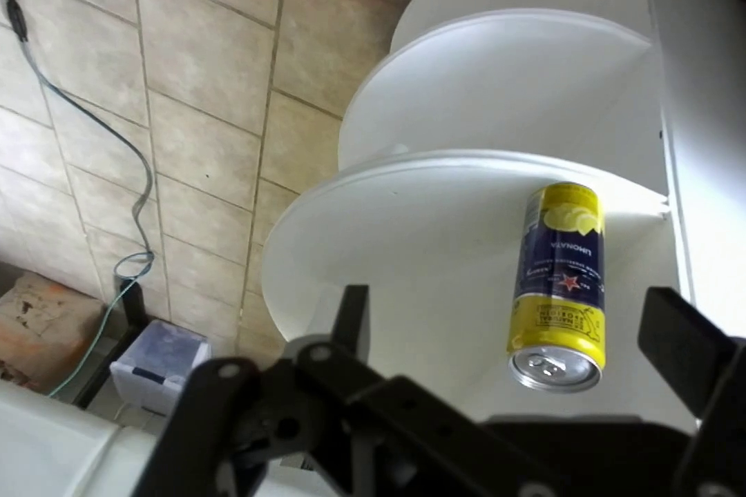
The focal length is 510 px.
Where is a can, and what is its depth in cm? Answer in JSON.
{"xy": [559, 283], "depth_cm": 31.0}
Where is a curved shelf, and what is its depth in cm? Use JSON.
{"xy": [406, 255], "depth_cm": 48.7}
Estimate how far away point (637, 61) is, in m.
0.574
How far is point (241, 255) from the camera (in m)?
1.755
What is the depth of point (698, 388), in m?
0.129
